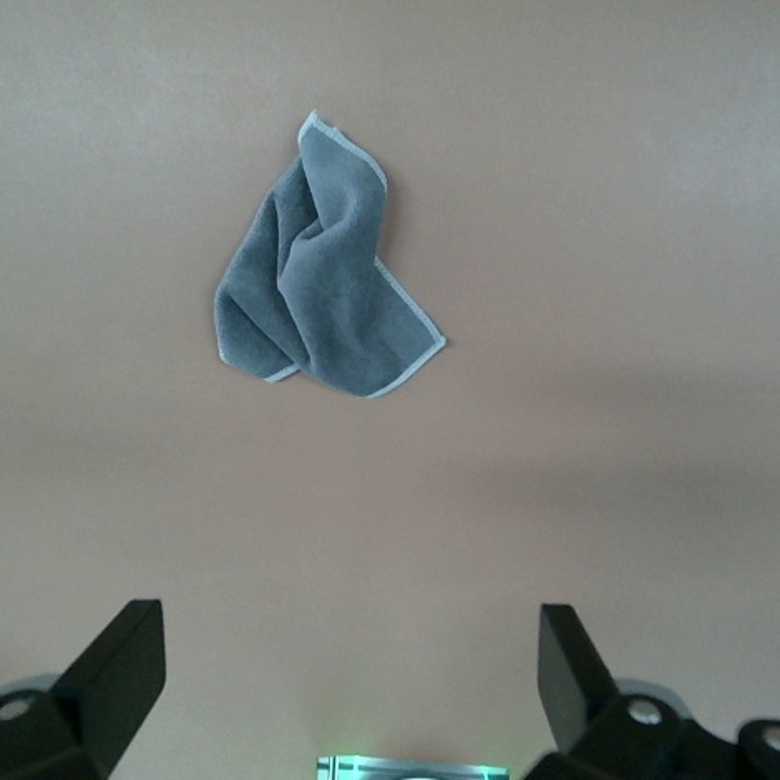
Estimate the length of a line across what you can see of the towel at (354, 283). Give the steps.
Real size ≈ 17.0 cm
Endpoints: (250, 227), (437, 327)
Apparent size = √((437 − 250)² + (327 − 227)²) = 212 px
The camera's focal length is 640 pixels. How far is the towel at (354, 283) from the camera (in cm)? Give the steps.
Depth = focal length × real size / apparent size = 640 × 17.0 / 212 = 51.3 cm
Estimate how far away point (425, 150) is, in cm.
49.8
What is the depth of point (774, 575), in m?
0.587
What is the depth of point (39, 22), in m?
0.477
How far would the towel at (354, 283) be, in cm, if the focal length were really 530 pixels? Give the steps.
Depth = focal length × real size / apparent size = 530 × 17.0 / 212 = 42.5 cm
